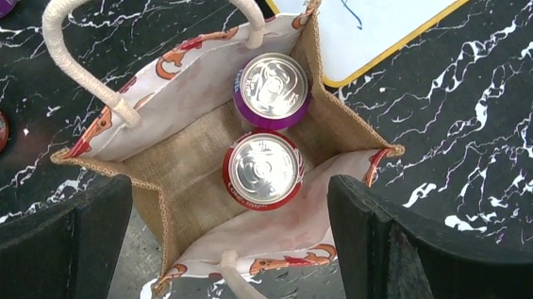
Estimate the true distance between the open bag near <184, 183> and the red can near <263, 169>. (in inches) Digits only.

5.2

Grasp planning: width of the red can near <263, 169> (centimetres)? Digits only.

6.1

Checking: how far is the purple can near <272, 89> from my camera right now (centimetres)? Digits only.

29.3

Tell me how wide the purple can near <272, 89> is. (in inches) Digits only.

2.4

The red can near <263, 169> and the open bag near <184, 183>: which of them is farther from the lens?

open bag

